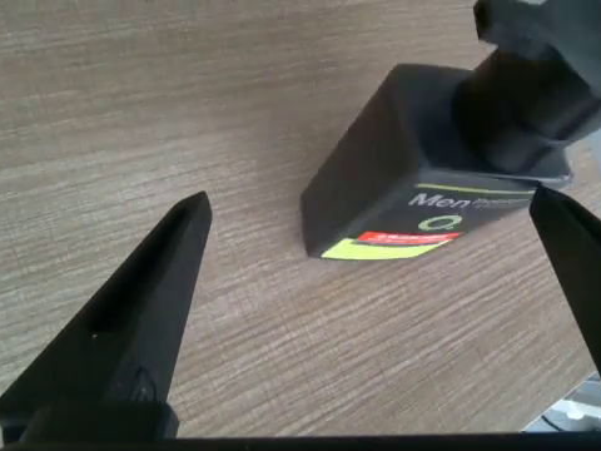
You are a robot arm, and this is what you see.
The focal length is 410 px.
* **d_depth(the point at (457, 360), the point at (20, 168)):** 0.044 metres
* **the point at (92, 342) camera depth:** 0.075 metres
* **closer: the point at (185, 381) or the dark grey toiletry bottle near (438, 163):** the dark grey toiletry bottle near (438, 163)
